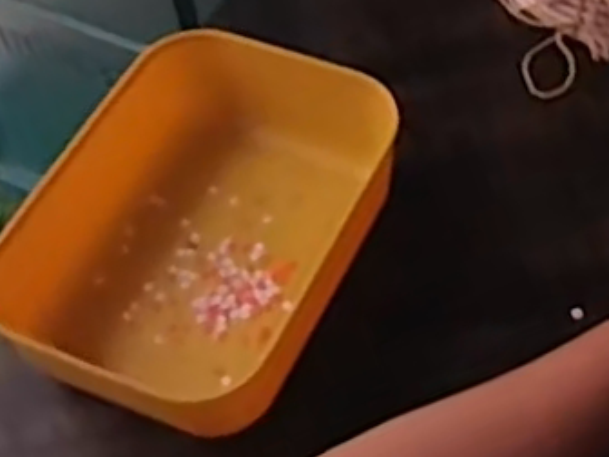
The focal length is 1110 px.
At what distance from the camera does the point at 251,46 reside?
574 millimetres

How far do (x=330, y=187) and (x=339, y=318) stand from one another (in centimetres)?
6.6

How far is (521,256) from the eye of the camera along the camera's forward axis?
541mm

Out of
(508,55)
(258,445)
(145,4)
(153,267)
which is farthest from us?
(145,4)

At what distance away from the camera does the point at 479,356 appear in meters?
0.513

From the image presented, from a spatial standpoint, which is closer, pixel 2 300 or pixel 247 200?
pixel 2 300

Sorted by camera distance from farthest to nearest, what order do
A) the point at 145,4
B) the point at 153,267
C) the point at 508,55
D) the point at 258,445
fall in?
1. the point at 145,4
2. the point at 508,55
3. the point at 153,267
4. the point at 258,445

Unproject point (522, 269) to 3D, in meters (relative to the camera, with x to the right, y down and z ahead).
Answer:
(0.107, 0.020, 0.537)

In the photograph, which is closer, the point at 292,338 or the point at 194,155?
the point at 292,338

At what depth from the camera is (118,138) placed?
560 millimetres

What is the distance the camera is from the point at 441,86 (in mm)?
614

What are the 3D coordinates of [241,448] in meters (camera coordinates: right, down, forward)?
(-0.028, 0.097, 0.492)

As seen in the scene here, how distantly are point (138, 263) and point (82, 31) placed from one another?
667 mm

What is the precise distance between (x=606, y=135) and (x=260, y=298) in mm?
196

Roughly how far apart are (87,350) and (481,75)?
25.7cm

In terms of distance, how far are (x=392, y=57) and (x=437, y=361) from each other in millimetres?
195

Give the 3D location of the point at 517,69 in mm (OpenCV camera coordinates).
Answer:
(117, -88, 609)

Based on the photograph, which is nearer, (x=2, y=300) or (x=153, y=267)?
(x=2, y=300)

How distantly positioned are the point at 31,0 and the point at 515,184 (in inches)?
31.27

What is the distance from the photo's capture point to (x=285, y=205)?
564 millimetres

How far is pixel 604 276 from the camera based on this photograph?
1.694ft

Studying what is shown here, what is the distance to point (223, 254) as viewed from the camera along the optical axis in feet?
1.825

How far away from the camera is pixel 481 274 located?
0.541m
